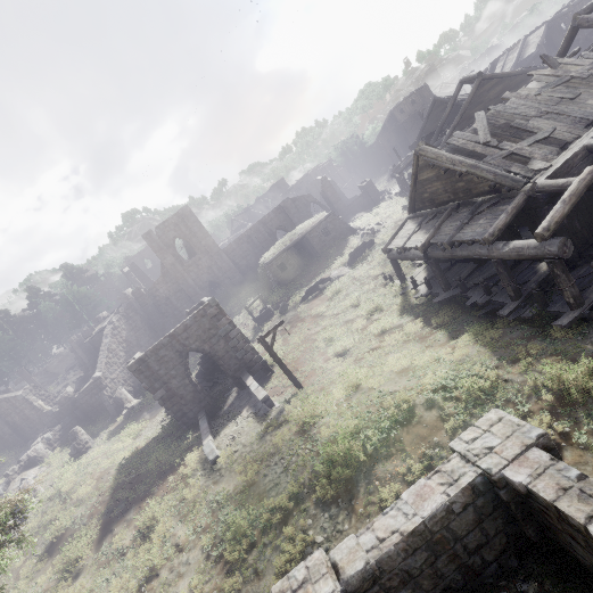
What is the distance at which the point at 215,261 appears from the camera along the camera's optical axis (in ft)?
134

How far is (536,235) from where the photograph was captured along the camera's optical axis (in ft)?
37.8

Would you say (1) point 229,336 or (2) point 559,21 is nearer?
(1) point 229,336

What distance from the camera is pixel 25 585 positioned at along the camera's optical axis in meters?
14.6

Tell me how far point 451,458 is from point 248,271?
36253 mm

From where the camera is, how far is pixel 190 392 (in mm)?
20053

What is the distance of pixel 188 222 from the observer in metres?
39.6

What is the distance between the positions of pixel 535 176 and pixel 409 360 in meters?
8.03

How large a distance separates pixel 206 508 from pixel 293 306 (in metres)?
18.9

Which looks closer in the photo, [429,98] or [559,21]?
[559,21]

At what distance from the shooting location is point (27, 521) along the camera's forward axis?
63.0ft

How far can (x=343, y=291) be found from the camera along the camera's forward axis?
26.9 m

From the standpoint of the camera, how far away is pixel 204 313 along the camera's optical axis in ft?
66.7

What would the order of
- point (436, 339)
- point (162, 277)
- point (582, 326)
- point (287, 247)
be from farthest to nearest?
point (162, 277)
point (287, 247)
point (436, 339)
point (582, 326)

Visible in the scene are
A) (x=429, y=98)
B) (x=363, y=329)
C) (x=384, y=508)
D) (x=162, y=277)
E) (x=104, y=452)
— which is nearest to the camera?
(x=384, y=508)

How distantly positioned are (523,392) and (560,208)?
5.58 m

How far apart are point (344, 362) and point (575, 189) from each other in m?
10.8

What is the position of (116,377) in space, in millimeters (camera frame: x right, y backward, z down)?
(-16147, -31546, 7281)

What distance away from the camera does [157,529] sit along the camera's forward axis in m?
12.9

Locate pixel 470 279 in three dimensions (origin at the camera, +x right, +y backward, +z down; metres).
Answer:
(8.21, -17.70, -0.75)

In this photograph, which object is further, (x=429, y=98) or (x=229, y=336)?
(x=429, y=98)

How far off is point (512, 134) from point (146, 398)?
30000 mm

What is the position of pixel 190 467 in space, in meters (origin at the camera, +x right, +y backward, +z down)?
(-4.52, -14.85, 7.29)
